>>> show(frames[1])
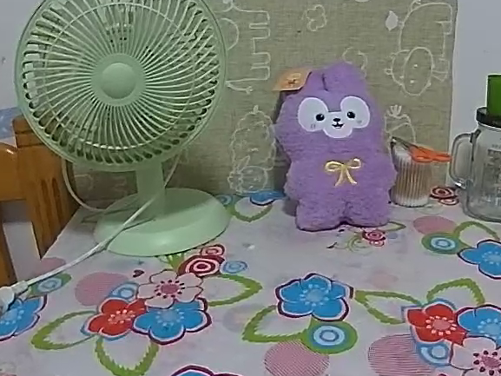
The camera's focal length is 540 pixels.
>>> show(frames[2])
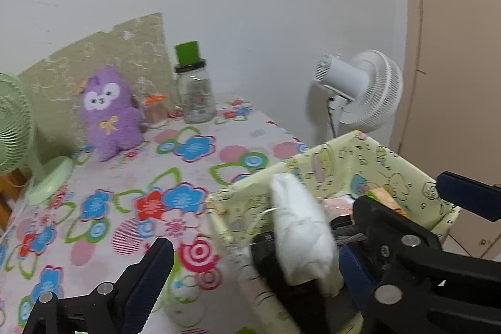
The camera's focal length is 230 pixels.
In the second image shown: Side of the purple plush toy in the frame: left.
